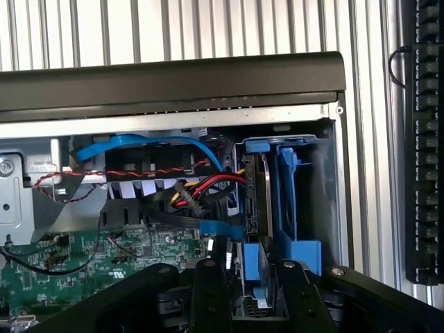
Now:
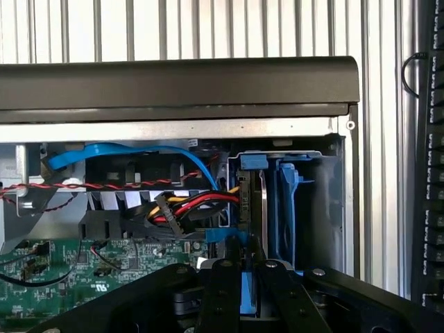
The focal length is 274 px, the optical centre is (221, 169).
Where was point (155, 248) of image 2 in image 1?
[167, 236]
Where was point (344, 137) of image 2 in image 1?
[334, 121]
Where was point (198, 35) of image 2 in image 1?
[199, 37]
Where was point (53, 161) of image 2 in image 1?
[81, 153]
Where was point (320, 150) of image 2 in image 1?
[314, 134]
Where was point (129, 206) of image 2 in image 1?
[145, 194]
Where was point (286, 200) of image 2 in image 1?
[286, 181]
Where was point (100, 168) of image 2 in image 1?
[118, 160]
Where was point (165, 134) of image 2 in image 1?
[179, 124]
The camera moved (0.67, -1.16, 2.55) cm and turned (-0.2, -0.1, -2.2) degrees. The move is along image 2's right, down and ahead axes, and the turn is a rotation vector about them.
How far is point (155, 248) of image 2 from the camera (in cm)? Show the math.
Same point in image 1: (167, 236)
Lens distortion: small
Without the rotation = (167, 236) rotated by (0.2, 0.1, 2.2) degrees = (165, 233)
Parallax in y = 233 - 248 = -15 px
Pixels from centre = 233 - 169 = 64 px
Depth = (focal length * move down - pixels from centre * move ahead) / parallax = (274 * (-1.16) - 64 * 2.55) / (-15) = (-317.84 - 163.2) / (-15) = -481.04 / (-15) = 32.1 cm
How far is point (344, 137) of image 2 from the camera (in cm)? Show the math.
Same point in image 1: (334, 121)
Lens distortion: small
Without the rotation = (334, 121) rotated by (0.2, 0.1, 2.2) degrees = (336, 124)
Parallax in y = 124 - 137 = -13 px
Pixels from centre = 124 - 169 = -45 px
Depth = (focal length * move down - pixels from centre * move ahead) / parallax = (274 * (-1.16) - (-45) * 2.55) / (-13) = (-317.84 - (-114.75)) / (-13) = -203.09 / (-13) = 15.6 cm
